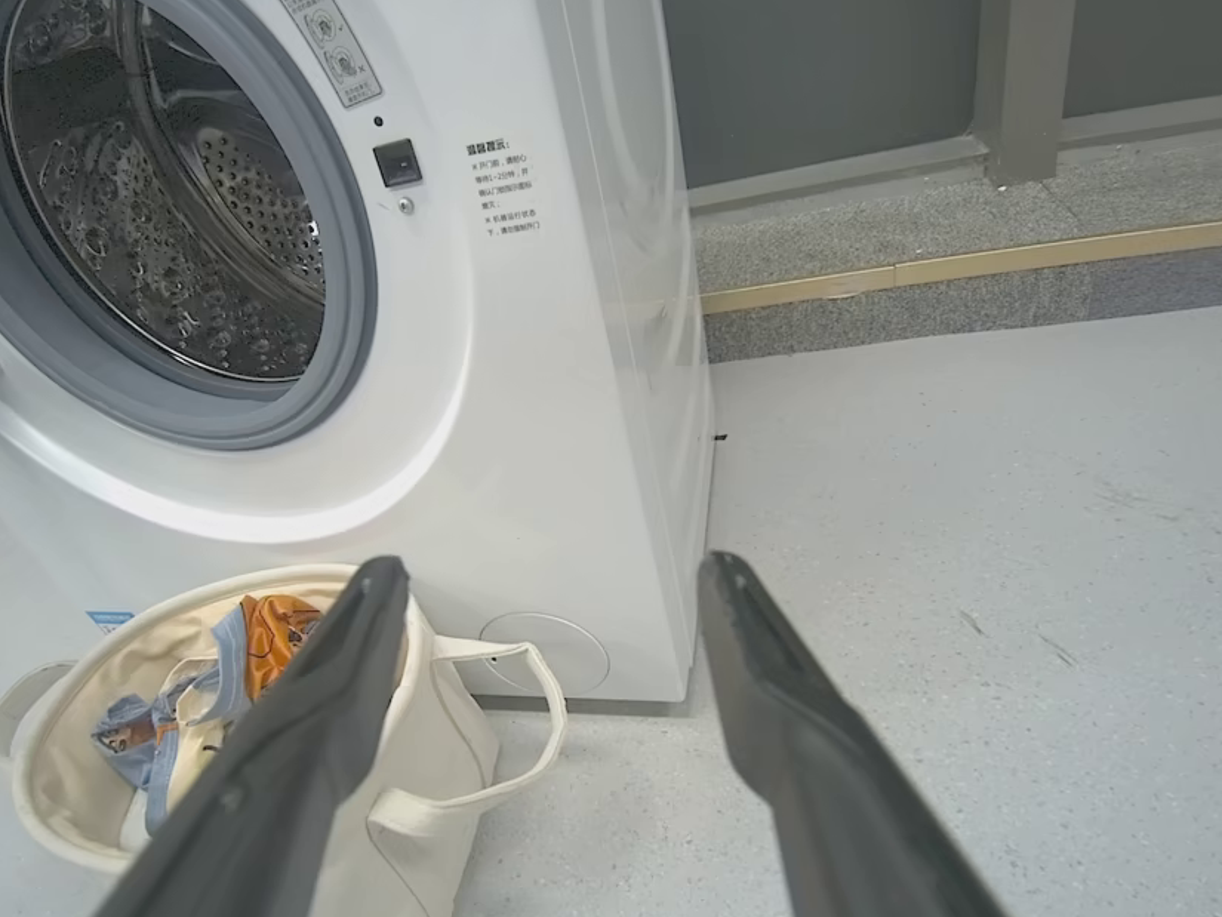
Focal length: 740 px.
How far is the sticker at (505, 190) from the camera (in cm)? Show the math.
Physical size ≈ 4.8 cm
Edges: (494, 139), (516, 234)
Size in pixels = √((516 − 494)² + (234 − 139)²) = 98 px
Distance = focal length × physical size ÷ size in pixels = 740 × 4.8 ÷ 98 = 36.2 cm
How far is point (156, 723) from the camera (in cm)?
54.8
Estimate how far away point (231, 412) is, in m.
0.560
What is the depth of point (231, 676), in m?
0.481
